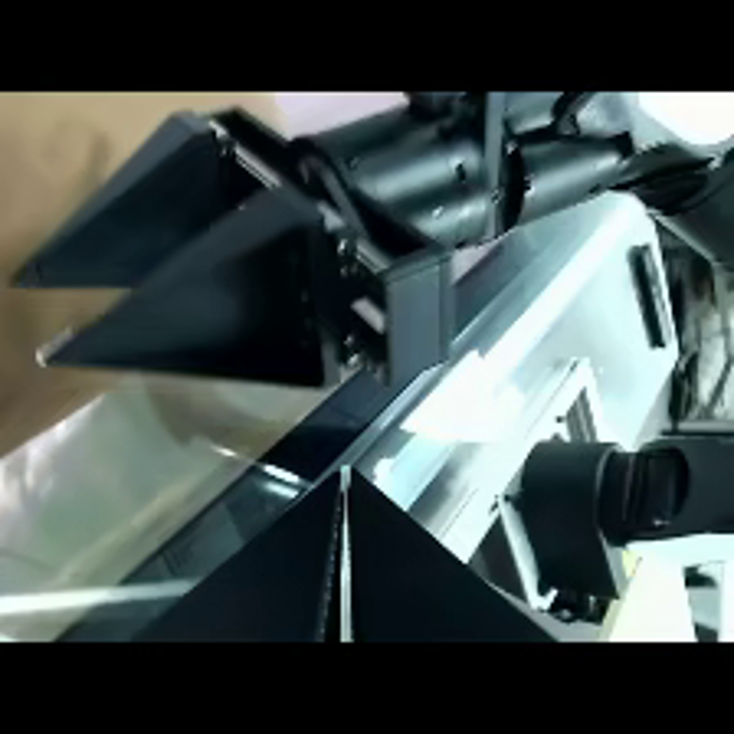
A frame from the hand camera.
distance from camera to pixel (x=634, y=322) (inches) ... 40.2
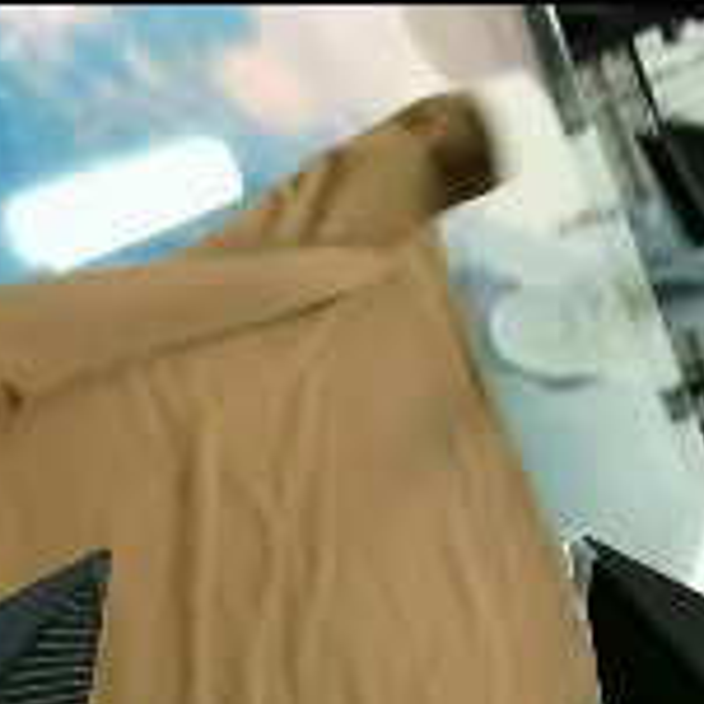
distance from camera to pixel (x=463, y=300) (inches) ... 30.3
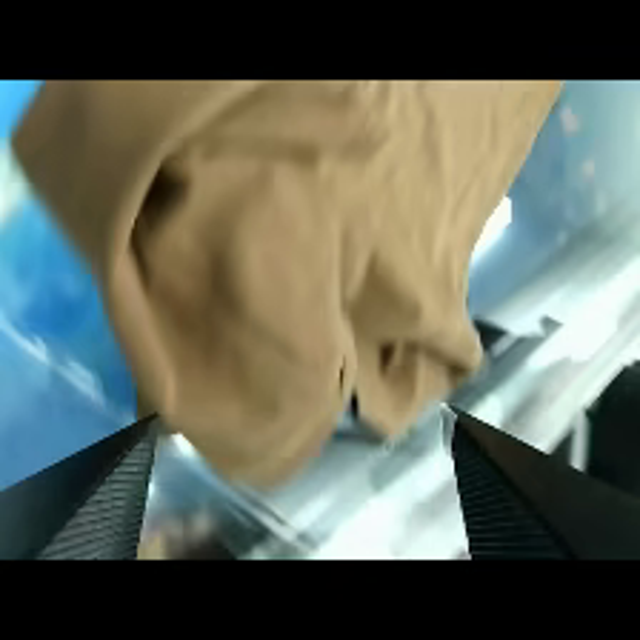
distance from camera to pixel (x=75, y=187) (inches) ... 10.4
